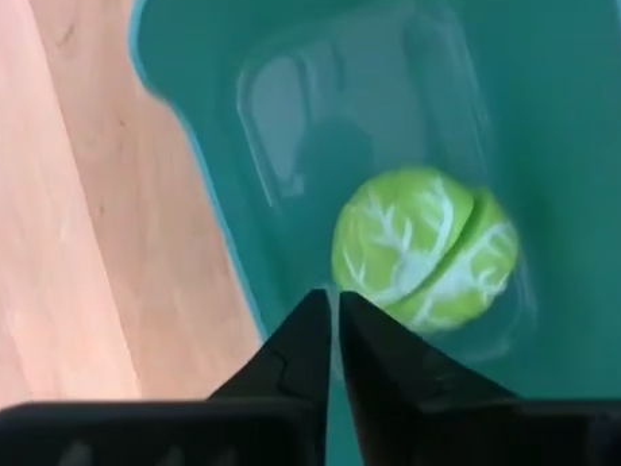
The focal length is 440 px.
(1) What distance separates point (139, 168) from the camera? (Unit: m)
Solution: 0.160 metres
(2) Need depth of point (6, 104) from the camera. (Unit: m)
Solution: 0.158 metres
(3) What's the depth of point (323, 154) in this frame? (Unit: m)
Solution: 0.155 metres
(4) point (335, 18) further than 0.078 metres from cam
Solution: yes
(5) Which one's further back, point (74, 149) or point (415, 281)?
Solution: point (74, 149)
